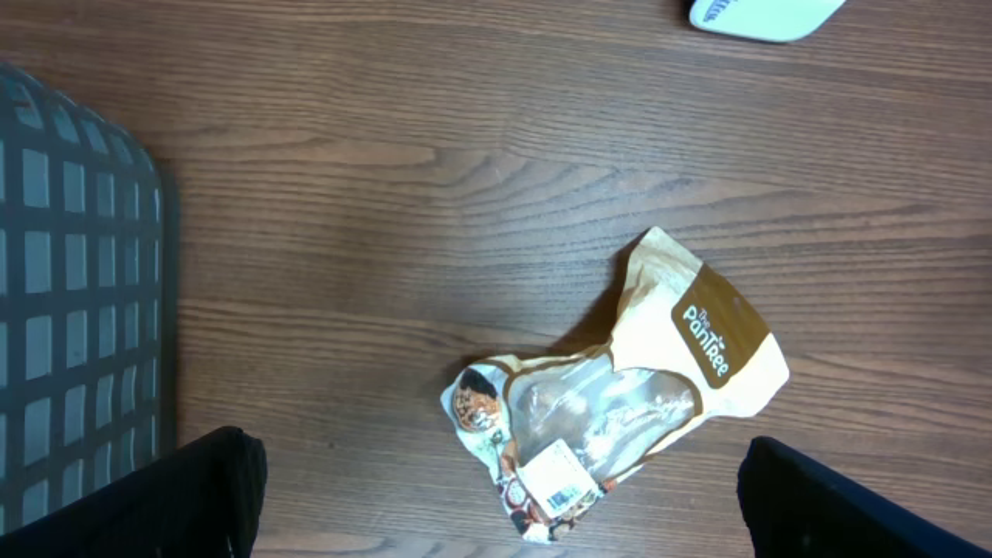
To line up with the grey basket located at <87, 285>, the gripper must shift left.
Along the gripper's pointing direction, the grey basket located at <87, 285> lies ahead of the fingertips by 142mm.
